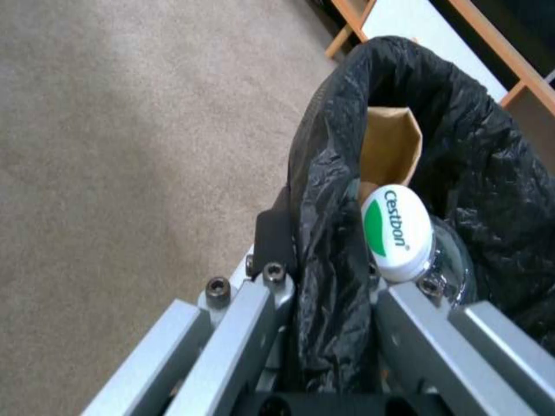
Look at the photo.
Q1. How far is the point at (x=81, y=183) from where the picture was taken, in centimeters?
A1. 46.1

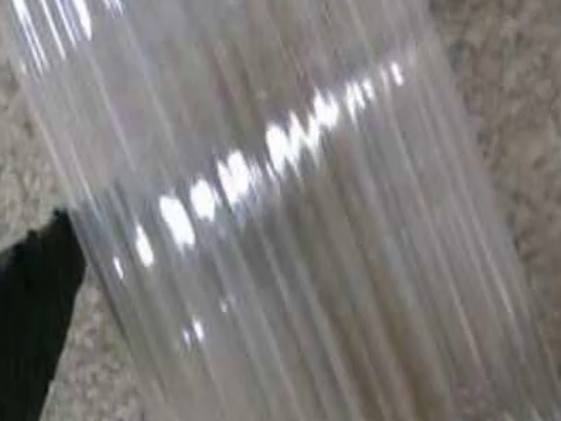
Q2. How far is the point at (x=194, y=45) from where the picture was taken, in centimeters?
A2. 9.9

